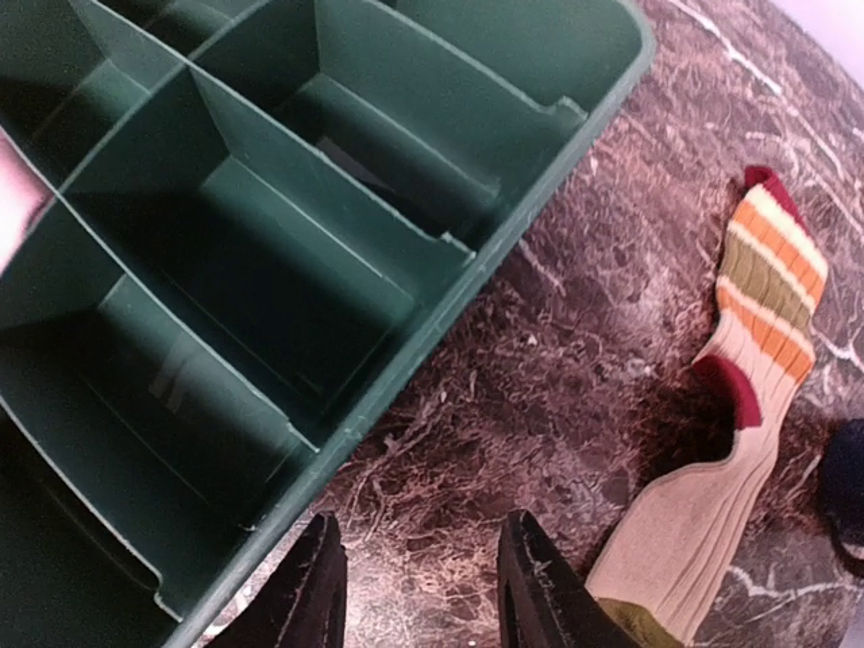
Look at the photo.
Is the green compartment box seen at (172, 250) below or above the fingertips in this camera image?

Above.

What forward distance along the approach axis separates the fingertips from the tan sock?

About 4.8 centimeters.

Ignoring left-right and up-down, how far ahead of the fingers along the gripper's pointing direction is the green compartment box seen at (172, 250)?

About 10.8 centimeters.

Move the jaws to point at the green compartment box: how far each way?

Left 10.5 centimeters; up 4.0 centimeters.

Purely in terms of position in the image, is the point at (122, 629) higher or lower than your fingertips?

Lower.

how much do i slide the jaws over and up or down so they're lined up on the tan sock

Right 11.4 centimeters; down 10.4 centimeters.

